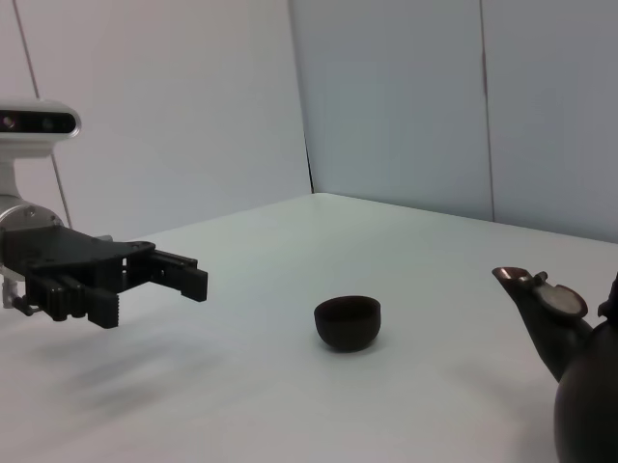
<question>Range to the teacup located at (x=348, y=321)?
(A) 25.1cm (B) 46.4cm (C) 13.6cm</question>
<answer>B</answer>
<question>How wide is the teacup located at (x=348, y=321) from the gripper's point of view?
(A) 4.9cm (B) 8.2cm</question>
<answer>A</answer>
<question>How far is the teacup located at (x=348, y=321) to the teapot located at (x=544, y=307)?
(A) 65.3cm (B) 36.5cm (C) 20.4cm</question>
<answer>C</answer>
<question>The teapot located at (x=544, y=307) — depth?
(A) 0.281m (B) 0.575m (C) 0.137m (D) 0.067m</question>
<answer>A</answer>
